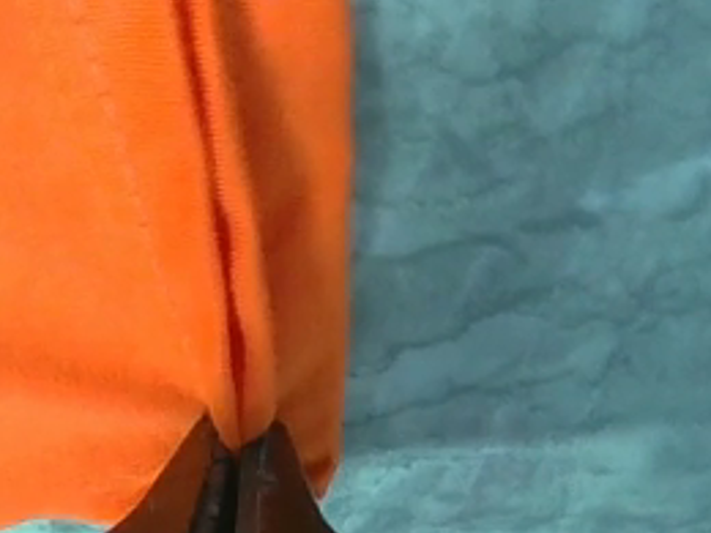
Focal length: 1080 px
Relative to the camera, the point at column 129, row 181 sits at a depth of 12 centimeters.
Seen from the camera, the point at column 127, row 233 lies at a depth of 13 centimeters.
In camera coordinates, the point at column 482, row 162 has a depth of 13 centimeters.
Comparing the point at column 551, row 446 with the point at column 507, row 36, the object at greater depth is the point at column 551, row 446.
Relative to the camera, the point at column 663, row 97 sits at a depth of 12 centimeters.
